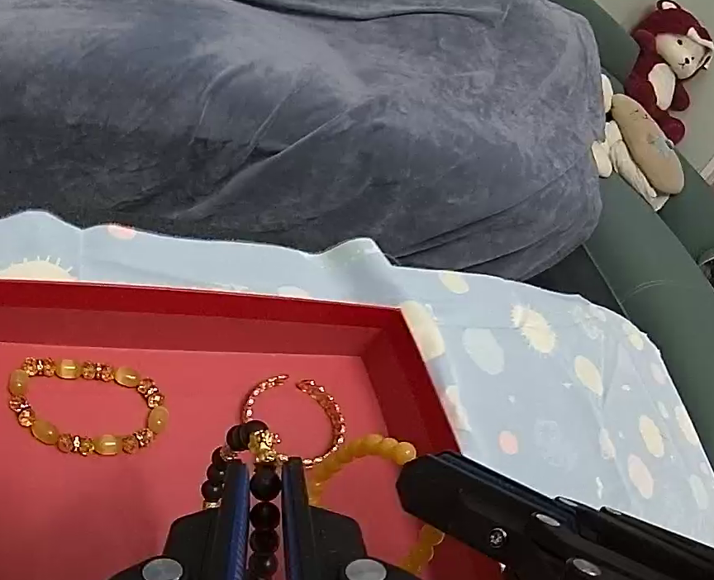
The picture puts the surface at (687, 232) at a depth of 65 inches.
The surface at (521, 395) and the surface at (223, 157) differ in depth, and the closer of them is the surface at (521, 395).
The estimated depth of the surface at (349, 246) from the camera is 15 inches.
